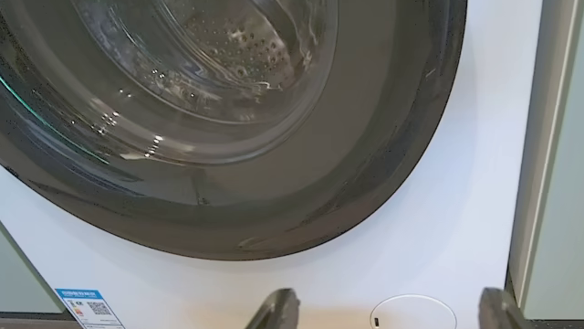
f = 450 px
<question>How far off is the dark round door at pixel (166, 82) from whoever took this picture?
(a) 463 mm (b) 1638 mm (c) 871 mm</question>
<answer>a</answer>
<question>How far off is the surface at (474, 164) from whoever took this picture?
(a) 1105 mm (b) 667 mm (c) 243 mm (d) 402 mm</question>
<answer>d</answer>
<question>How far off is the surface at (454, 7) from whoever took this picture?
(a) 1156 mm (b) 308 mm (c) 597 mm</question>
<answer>b</answer>
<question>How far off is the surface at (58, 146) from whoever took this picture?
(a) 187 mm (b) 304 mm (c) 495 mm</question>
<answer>c</answer>
